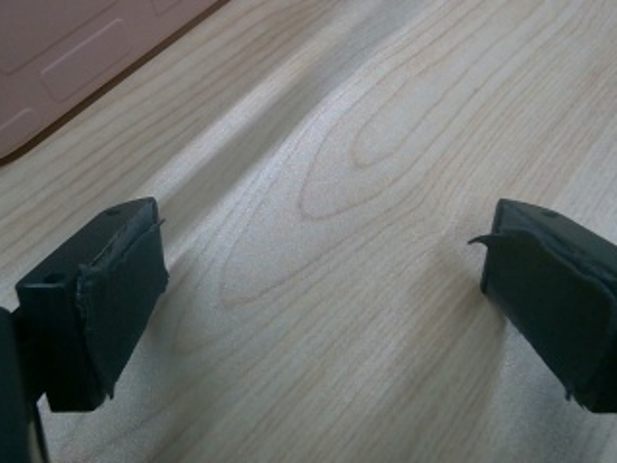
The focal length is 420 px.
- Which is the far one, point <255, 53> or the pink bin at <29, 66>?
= point <255, 53>
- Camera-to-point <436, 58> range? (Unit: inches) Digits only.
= 5.7
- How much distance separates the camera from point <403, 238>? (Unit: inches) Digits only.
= 4.6
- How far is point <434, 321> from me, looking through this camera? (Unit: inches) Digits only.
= 4.2
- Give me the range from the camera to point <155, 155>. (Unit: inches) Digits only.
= 4.9
